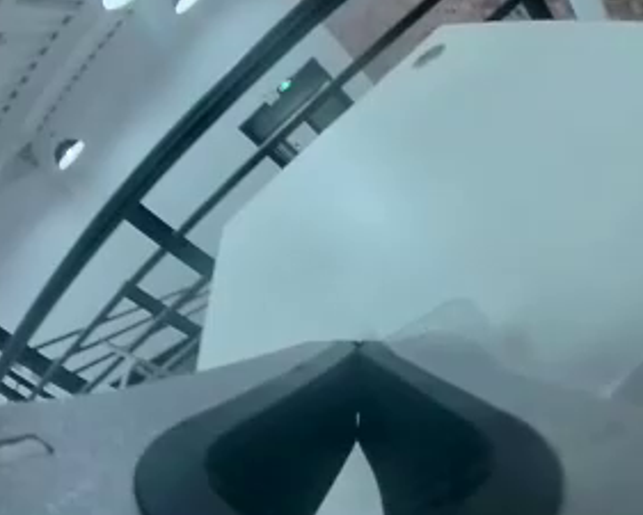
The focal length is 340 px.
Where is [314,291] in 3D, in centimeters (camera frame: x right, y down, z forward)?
(-0.7, 3.5, 36.2)

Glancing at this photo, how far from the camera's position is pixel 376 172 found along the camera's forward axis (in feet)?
1.334

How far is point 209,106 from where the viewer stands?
841 mm

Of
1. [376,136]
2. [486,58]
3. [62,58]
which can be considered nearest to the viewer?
[486,58]

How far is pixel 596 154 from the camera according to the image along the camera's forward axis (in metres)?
0.194

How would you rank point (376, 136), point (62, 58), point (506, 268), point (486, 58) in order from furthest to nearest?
point (62, 58) → point (376, 136) → point (486, 58) → point (506, 268)

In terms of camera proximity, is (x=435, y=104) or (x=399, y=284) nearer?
(x=399, y=284)

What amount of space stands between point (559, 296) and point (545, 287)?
11 millimetres

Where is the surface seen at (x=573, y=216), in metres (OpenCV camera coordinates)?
(0.162, -0.019, 0.191)

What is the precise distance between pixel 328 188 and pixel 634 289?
1.271 feet

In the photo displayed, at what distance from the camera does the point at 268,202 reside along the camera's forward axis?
24.67 inches

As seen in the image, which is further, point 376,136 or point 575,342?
point 376,136

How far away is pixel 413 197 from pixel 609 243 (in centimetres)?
19.0

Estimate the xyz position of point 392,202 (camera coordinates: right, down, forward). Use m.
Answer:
(0.073, -0.055, 0.350)

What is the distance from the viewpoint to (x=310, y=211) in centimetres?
48.0

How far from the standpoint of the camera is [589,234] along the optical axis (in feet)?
0.584

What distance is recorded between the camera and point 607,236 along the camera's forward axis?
16.7 centimetres

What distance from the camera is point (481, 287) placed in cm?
22.2

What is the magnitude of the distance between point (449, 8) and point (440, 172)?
75.40 inches

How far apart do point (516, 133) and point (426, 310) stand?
175mm

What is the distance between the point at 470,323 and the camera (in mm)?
214

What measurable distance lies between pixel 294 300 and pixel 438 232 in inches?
6.85

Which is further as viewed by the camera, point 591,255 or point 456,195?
point 456,195
